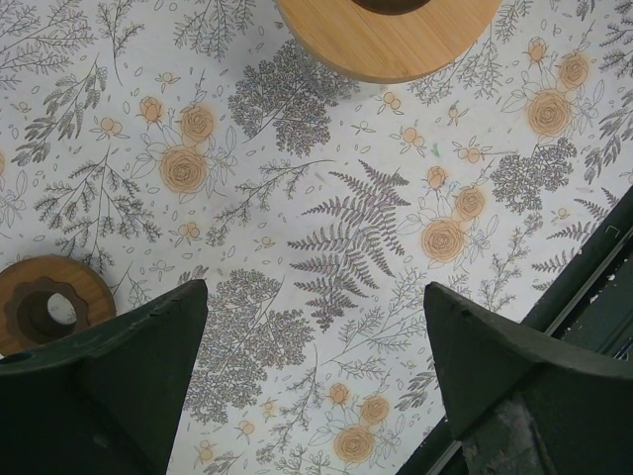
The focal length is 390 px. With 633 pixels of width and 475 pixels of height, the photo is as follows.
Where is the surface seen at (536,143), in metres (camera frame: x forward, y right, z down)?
(0.346, 0.198, -0.088)

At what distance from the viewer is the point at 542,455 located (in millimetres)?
72

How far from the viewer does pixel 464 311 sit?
0.110m

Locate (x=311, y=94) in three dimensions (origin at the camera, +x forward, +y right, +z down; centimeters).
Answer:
(32.7, -0.6, -12.5)

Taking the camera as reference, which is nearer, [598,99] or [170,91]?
[170,91]

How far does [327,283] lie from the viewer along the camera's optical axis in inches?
13.80

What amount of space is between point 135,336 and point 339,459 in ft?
1.143

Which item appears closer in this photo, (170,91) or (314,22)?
(314,22)

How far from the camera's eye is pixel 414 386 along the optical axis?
37.0 cm

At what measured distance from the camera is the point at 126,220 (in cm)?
33.1

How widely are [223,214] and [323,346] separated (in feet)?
0.499

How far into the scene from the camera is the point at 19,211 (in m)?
0.324

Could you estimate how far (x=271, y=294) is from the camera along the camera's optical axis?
34.9 cm

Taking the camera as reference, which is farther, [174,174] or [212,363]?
[212,363]

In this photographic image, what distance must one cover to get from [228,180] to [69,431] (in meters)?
0.280

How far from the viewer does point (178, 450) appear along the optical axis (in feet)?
1.193

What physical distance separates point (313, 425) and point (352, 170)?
243 millimetres
